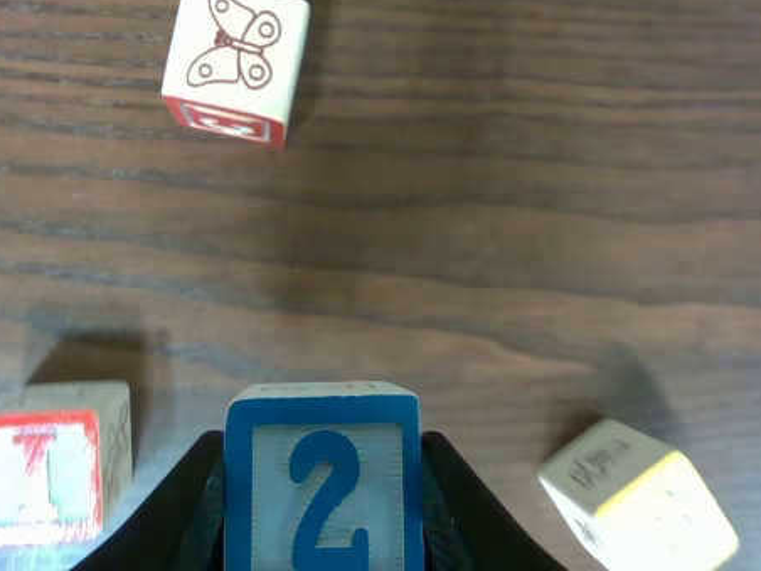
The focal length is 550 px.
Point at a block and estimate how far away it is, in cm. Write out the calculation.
Pixel: (324, 512)
Edge pixels: (226, 476), (420, 476)
Size in the image = 420 − 226 = 194 px
Real size ≈ 2.9 cm
Distance = focal length × real size / size in the image = 550 × 2.9 / 194 = 8.2 cm
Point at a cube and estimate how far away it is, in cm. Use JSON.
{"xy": [635, 502], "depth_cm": 13.7}
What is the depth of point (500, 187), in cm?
16.5
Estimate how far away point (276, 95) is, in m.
0.128
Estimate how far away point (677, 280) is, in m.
0.171
